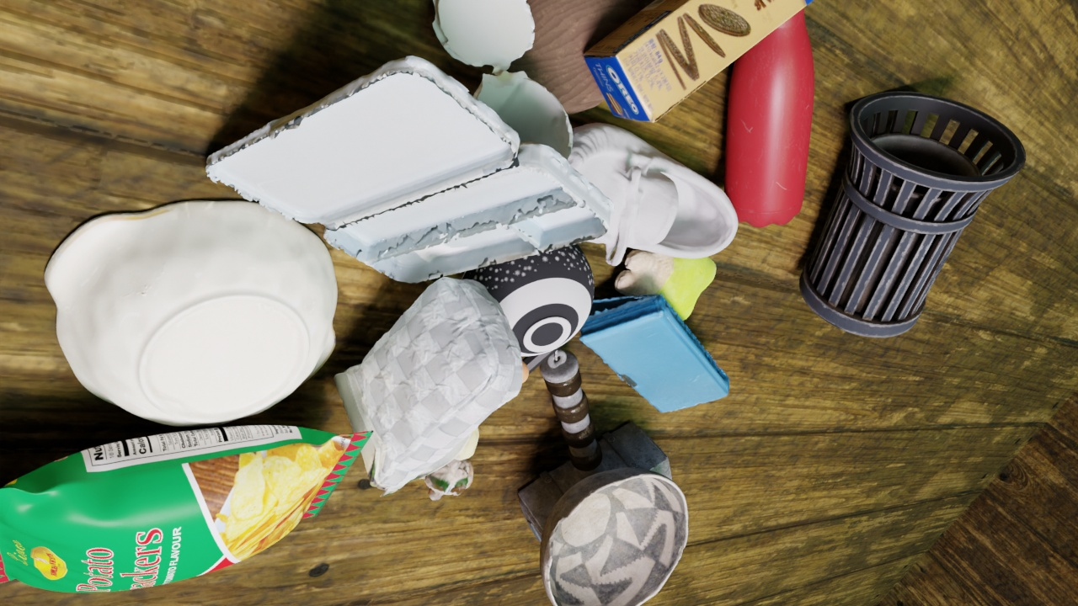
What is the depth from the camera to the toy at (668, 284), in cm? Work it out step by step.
Opposite edges: (627, 255), (706, 288)
Real span parallel to the image plane ≈ 8.7 cm
Span in the image = √((706 - 627)² + (288 - 255)²) = 86 px
Focal length ≈ 770 px
Depth = focal length × real span / span in the image = 770 × 8.7 / 86 = 77.9 cm
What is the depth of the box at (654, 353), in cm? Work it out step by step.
Opposite edges: (603, 299), (712, 401)
Real span parallel to the image plane ≈ 15.9 cm
Span in the image = √((712 - 603)² + (401 - 299)²) = 149 px
Depth = focal length × real span / span in the image = 770 × 15.9 / 149 = 82.2 cm
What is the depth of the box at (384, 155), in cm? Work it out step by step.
Opposite edges: (208, 158), (609, 219)
Real span parallel to the image plane ≈ 25.8 cm
Span in the image = √((609 - 208)² + (219 - 158)²) = 406 px
Depth = focal length × real span / span in the image = 770 × 25.8 / 406 = 48.9 cm
